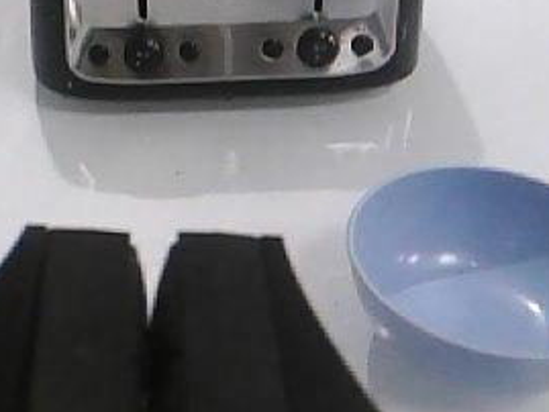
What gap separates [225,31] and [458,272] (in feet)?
0.705

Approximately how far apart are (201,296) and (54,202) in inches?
20.32

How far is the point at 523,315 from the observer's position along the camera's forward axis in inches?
21.71

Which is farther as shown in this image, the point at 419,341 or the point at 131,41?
the point at 131,41

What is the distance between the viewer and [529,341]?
1.762ft

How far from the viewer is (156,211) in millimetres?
602

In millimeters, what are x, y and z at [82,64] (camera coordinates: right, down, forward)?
(-126, -93, 649)

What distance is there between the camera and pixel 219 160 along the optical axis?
25.32 inches

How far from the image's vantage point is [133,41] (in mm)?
644

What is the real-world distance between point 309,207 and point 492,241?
4.24 inches

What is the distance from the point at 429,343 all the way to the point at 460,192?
0.116 meters

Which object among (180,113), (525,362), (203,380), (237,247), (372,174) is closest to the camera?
(203,380)

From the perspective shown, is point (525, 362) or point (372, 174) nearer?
point (525, 362)

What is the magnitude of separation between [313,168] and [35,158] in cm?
17.8

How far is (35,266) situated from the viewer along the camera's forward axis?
0.104 m

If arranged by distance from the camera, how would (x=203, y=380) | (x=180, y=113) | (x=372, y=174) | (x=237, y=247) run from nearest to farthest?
(x=203, y=380)
(x=237, y=247)
(x=372, y=174)
(x=180, y=113)

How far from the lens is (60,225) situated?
58.9cm

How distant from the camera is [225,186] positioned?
2.039ft

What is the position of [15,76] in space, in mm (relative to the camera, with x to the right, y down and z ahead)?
(-189, -93, 711)

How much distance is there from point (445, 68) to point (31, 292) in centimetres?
66.4

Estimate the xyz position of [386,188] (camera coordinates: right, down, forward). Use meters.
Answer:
(0.058, -0.010, 0.540)

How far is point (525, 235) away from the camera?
21.94 inches

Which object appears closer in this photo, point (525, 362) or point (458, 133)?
point (525, 362)
